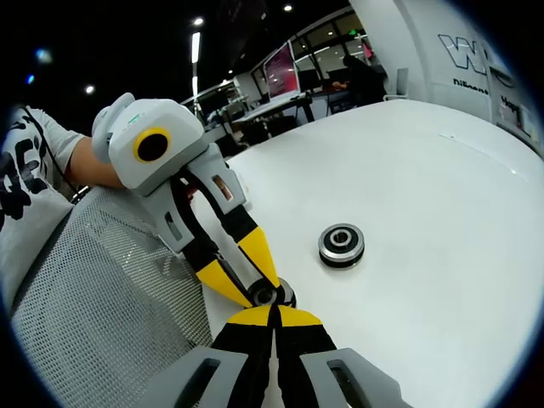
Prompt: Tell me how far it is between pixel (211,91) and pixel (287,117). (Unit: centimeters)
Response: The actual distance between pixel (211,91) and pixel (287,117) is close to 275.4 cm.

Prompt: Tell me how far it is between pixel (225,263) and pixel (135,158). (Unit: centimeters)
Response: The actual distance between pixel (225,263) and pixel (135,158) is close to 10.4 cm.

Prompt: Tell me how far it is between pixel (200,138) and pixel (223,121). (Unit: centimeters)
Response: The actual distance between pixel (200,138) and pixel (223,121) is close to 318.3 cm.

Prompt: How far off is pixel (221,236) from whoever took this picture? (Unit: centimeters)
Response: In camera coordinates, pixel (221,236) has a depth of 24.7 cm.

Prompt: How much more depth does pixel (211,91) have than pixel (223,121)? (Unit: centimeters)
Response: The depth gap between pixel (223,121) and the farther pixel (211,91) is 59.7 cm.

Prompt: depth check: pixel (287,117) beyond pixel (200,138)?
Response: Yes.

Prompt: Along the viewing direction, how far away is pixel (225,263)? (Unit: centimeters)
Response: Along the camera's viewing axis, pixel (225,263) is 13.6 cm out.

Prompt: What depth would a depth sensor at the camera report for pixel (135,158)? (Unit: centimeters)
Response: The z-distance from the camera to pixel (135,158) is 8.9 cm.

